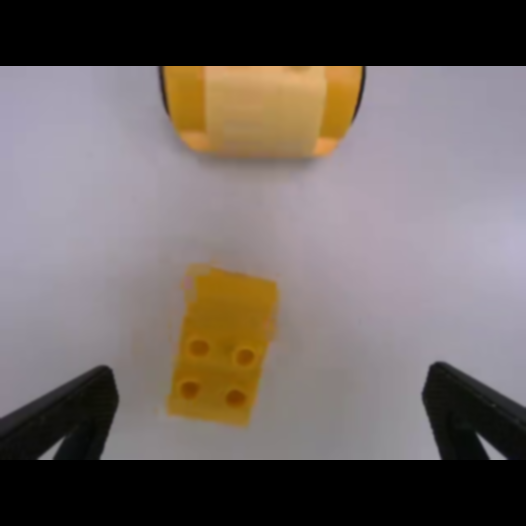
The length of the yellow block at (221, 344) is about five centimetres.
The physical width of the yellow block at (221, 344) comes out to three centimetres.
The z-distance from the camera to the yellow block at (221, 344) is eleven centimetres.
